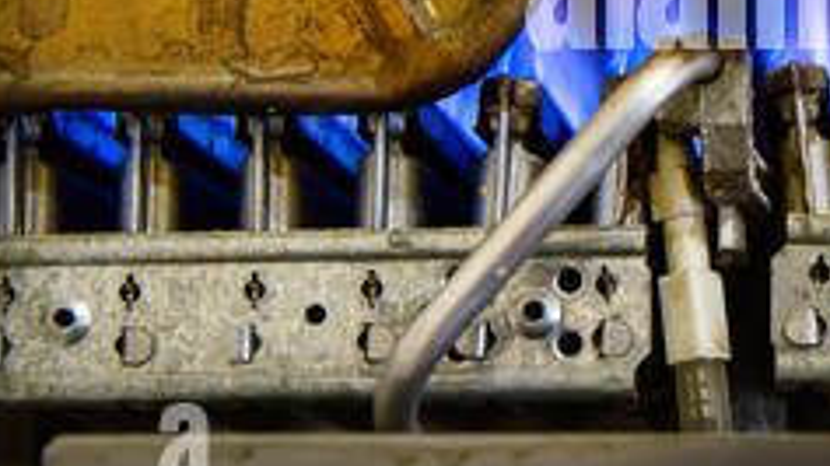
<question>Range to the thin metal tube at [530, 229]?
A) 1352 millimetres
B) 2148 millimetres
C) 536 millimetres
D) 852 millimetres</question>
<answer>C</answer>
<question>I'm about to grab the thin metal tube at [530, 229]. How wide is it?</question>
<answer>7 millimetres</answer>
